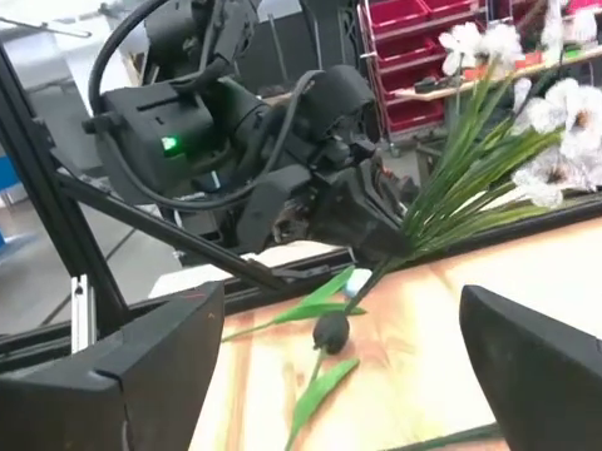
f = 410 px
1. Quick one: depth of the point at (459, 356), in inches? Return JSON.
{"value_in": 14.5}
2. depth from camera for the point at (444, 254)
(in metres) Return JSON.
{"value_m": 0.535}
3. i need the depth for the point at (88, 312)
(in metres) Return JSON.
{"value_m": 0.493}
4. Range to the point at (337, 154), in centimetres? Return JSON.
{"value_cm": 29.5}
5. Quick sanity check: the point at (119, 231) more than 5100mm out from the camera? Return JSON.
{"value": false}
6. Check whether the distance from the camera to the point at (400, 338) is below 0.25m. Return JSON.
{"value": false}
